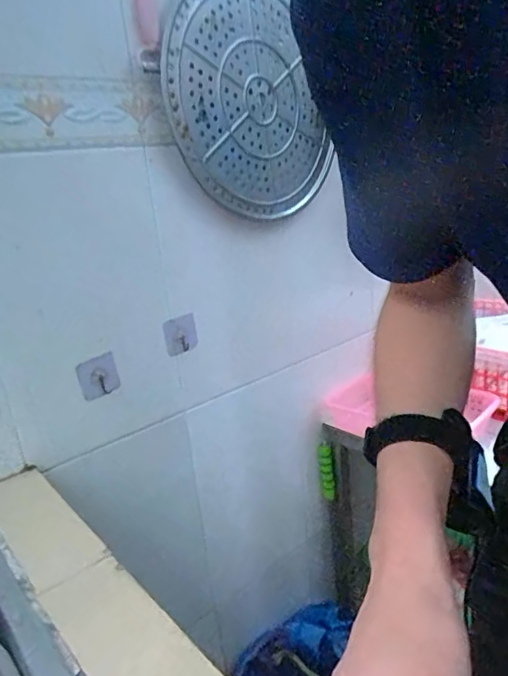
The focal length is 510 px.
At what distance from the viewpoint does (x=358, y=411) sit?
1089mm

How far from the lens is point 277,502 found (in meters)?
1.000

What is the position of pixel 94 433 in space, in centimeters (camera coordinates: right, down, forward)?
(-22.3, 13.4, 70.9)

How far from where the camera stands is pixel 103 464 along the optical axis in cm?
73.3

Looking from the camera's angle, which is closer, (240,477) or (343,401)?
(240,477)

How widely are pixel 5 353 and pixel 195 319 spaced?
284 millimetres

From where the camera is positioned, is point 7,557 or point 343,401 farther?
point 343,401

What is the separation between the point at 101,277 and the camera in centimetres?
71.2

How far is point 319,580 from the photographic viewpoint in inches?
41.82

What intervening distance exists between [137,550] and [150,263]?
1.507 ft

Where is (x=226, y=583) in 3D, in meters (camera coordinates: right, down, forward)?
(-0.051, 0.459, 0.948)

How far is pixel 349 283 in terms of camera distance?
1049mm

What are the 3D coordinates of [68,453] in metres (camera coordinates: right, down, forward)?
(-0.252, 0.158, 0.687)

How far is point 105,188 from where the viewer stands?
68.6 cm

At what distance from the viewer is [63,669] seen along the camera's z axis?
377 millimetres

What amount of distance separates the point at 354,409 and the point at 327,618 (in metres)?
0.437

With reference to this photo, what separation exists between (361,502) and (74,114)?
0.912m

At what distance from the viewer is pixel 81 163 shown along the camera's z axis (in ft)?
2.143

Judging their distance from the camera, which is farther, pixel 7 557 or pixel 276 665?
pixel 276 665

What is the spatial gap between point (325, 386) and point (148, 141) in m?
0.581

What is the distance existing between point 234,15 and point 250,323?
47.3 centimetres

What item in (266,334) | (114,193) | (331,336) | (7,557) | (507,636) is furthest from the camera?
(331,336)

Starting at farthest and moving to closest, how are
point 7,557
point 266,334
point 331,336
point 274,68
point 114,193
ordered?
point 331,336, point 266,334, point 274,68, point 114,193, point 7,557
